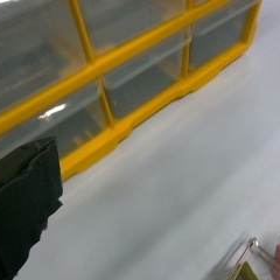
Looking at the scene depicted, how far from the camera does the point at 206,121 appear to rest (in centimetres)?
33.0

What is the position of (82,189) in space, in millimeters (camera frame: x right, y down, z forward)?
(-65, 57, 294)

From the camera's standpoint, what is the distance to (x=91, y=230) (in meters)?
0.269

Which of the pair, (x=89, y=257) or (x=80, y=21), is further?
(x=89, y=257)

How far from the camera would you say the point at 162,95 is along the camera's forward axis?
33.0cm

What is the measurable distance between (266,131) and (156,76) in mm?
156

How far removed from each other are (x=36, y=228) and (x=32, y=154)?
2.2cm

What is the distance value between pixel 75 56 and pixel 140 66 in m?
0.069

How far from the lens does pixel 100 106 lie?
0.275 m

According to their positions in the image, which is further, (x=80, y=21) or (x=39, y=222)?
(x=80, y=21)

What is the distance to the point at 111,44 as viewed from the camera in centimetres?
23.1

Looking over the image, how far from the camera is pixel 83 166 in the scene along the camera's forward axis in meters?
0.300

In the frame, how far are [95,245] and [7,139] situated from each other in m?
0.133

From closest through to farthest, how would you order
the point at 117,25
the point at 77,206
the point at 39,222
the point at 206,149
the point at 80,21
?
the point at 39,222 < the point at 80,21 < the point at 117,25 < the point at 77,206 < the point at 206,149

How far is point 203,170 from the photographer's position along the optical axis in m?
0.293

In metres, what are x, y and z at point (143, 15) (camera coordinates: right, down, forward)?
(0.004, -0.115, 0.233)

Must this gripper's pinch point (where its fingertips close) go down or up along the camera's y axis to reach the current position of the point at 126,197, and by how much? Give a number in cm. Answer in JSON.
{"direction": "down", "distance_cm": 5.7}

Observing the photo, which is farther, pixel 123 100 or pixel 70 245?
pixel 123 100

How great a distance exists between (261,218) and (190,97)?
0.182 meters

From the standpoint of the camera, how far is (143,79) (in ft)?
0.961

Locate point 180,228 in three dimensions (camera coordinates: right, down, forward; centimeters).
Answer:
(4.2, 9.2, 26.1)

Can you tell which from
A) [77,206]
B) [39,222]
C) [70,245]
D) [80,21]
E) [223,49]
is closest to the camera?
[39,222]

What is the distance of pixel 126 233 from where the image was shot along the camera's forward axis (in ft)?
0.863

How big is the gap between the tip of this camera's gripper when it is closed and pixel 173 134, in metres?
0.213

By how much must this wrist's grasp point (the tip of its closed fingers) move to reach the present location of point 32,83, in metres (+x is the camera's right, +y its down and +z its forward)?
(-0.102, -0.052, 0.092)

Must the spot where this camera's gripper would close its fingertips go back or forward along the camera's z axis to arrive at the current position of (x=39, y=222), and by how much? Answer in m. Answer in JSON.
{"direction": "back", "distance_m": 0.035}

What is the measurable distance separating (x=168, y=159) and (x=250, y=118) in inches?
4.91
